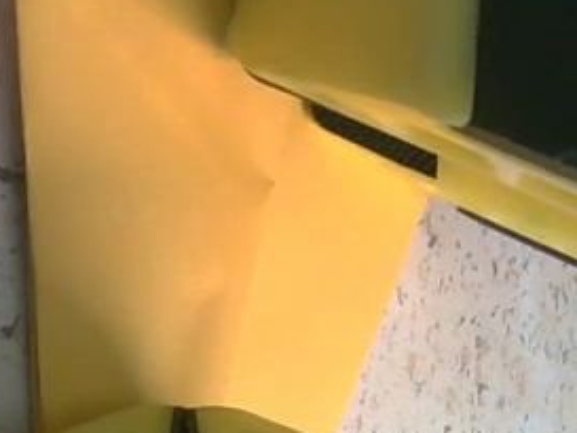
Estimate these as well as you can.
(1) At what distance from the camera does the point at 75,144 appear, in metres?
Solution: 0.090 m
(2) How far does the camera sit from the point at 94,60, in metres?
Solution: 0.090 m
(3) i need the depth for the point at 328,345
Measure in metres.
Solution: 0.131 m
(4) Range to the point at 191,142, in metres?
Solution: 0.103 m
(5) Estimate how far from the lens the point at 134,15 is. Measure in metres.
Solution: 0.094 m
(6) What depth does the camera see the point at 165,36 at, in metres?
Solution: 0.098 m
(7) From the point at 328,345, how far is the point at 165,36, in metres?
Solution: 0.057 m
